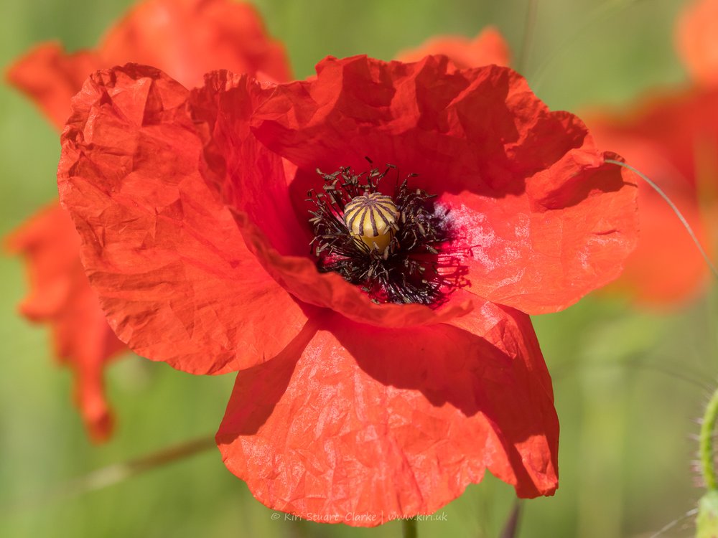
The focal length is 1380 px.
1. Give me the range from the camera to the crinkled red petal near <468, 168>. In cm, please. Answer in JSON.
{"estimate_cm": 18.4}
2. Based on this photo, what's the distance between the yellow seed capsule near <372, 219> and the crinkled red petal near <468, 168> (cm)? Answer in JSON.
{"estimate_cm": 1.5}
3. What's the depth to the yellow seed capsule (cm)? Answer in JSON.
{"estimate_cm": 18.5}
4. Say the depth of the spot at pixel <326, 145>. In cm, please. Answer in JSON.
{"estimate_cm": 18.2}
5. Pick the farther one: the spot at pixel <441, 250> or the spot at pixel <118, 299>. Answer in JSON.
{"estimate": "spot at pixel <441, 250>"}
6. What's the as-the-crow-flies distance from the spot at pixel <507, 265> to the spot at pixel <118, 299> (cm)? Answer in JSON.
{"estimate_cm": 5.2}
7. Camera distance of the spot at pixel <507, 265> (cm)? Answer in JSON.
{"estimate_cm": 18.2}
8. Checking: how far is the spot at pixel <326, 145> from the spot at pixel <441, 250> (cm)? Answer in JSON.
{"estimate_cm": 2.5}
